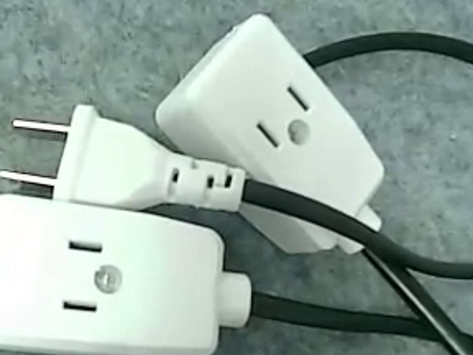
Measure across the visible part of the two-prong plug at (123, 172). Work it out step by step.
True size ≈ 1.8 cm
Opposite edges: (114, 206), (136, 129)
Size in pixels = √((136 - 114)² + (206 - 129)²) = 80 px
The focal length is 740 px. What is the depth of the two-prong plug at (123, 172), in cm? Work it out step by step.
Depth = focal length × true size / size in pixels = 740 × 1.8 / 80 = 16.6 cm
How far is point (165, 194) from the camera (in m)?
0.156
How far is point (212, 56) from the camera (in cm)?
16.2
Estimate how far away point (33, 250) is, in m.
0.146
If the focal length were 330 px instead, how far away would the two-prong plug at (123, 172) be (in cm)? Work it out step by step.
Depth = focal length × true size / size in pixels = 330 × 1.8 / 80 = 7.4 cm
